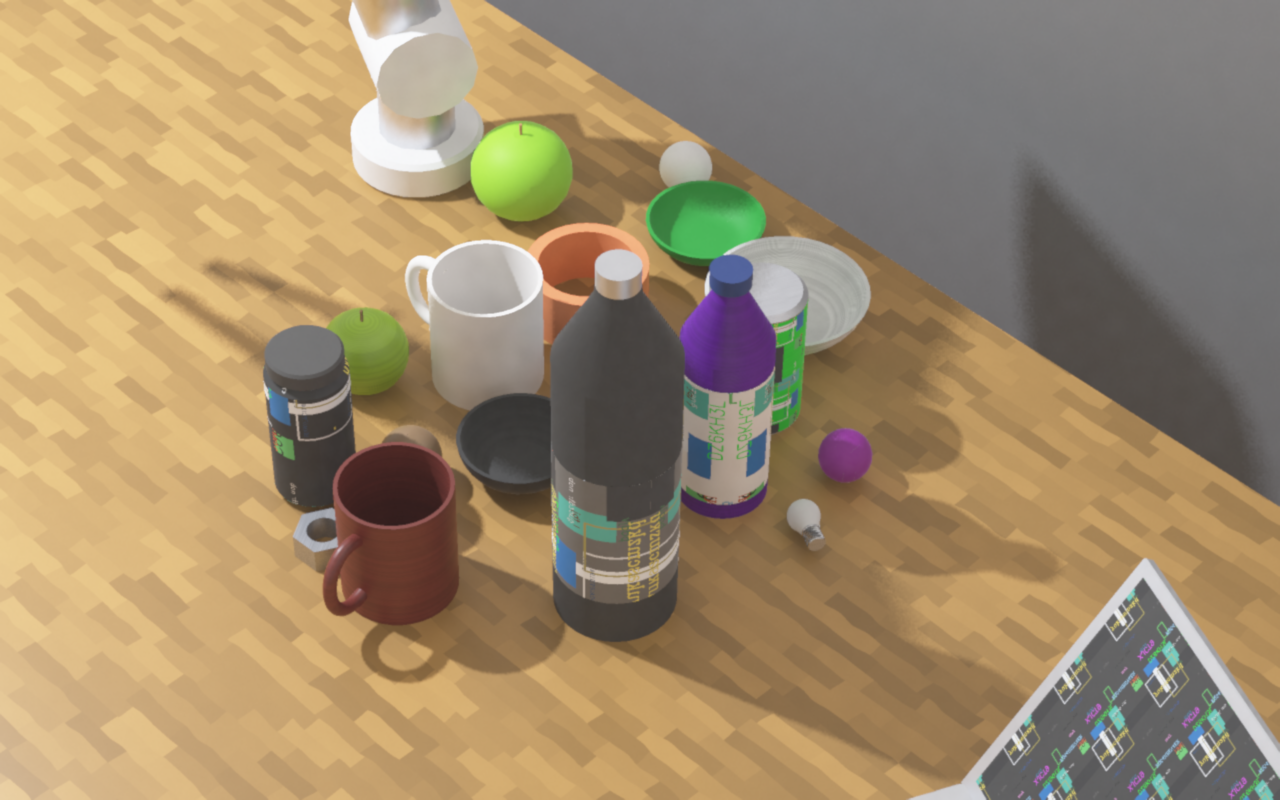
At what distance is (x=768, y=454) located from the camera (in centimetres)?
207.0

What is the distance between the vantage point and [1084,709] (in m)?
1.818

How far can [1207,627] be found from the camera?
6.600ft

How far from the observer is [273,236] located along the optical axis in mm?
2299

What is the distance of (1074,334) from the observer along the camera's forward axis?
8.206 ft

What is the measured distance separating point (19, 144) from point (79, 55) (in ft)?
0.414

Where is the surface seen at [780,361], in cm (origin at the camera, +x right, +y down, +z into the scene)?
(10.2, -2.8, 208.8)

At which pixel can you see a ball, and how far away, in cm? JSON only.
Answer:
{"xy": [845, 455], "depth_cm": 208.1}

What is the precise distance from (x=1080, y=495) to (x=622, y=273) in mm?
473

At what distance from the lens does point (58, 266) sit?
2.270m

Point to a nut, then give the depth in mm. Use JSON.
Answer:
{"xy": [314, 531], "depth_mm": 2054}

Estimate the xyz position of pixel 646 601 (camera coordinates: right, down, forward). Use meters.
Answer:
(0.004, 0.139, 1.974)

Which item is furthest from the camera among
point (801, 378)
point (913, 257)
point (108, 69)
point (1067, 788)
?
point (913, 257)

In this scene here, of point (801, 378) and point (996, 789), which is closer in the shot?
point (996, 789)

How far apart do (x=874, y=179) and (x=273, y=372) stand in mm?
783

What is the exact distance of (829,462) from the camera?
2087 millimetres

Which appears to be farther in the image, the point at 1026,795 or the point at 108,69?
the point at 108,69

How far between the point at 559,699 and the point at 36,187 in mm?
694

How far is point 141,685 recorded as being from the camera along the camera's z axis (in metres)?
1.961
